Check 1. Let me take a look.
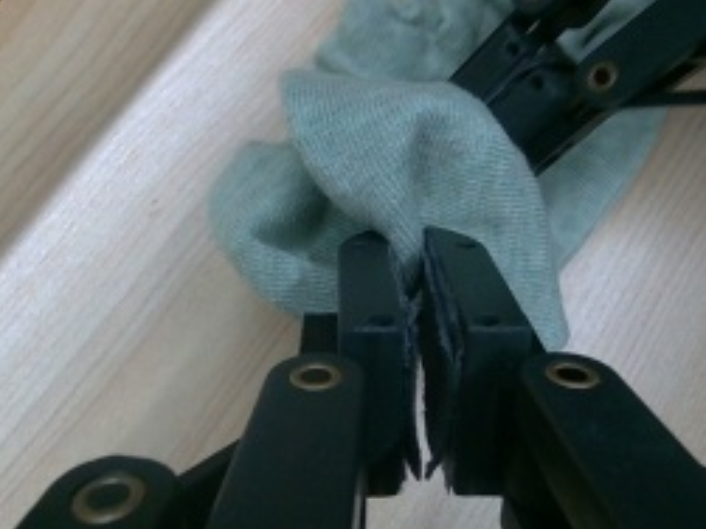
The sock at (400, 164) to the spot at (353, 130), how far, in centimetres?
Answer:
About 0.8 cm
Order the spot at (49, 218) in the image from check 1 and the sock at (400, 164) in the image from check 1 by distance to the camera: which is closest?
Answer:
The sock at (400, 164) in the image from check 1
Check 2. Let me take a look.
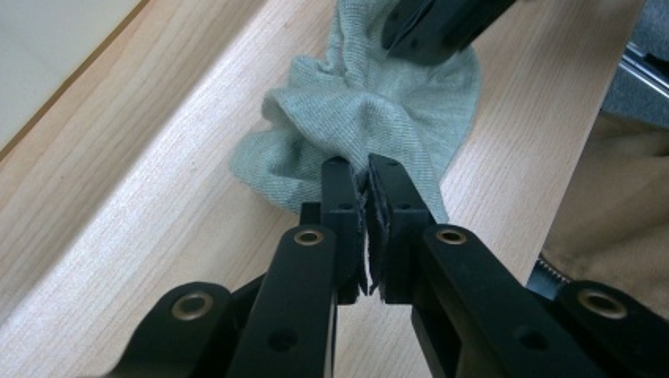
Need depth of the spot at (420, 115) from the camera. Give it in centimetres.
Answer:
About 15.5 cm
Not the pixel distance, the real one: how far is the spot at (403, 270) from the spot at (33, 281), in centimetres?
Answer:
About 14.0 cm
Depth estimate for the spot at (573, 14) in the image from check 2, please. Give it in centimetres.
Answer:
About 19.2 cm
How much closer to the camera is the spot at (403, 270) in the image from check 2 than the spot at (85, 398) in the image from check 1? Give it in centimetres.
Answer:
6.0 cm
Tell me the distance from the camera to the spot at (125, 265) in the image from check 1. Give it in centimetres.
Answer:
About 14.4 cm
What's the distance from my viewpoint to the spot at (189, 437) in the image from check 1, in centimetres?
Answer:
About 13.6 cm
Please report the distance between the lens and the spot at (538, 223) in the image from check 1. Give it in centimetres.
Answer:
About 10.2 cm
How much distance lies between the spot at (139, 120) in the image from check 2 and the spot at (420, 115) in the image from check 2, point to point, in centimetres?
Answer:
About 12.3 cm
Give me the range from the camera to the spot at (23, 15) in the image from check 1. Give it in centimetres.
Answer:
About 15.6 cm
